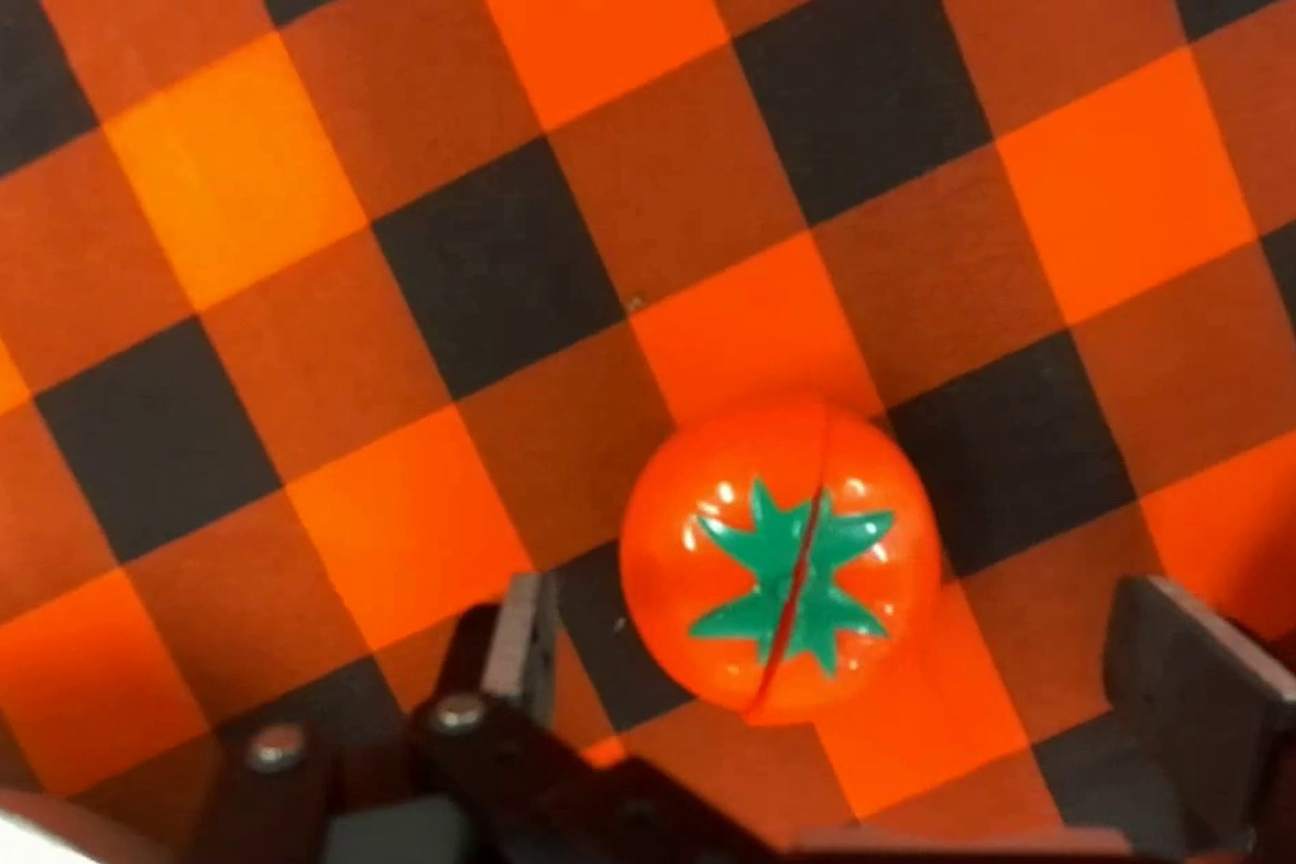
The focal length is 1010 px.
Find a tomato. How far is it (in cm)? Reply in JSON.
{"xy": [779, 558], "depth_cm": 18.4}
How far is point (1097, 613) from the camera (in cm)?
22.7
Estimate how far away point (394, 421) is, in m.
0.222
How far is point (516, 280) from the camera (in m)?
0.217
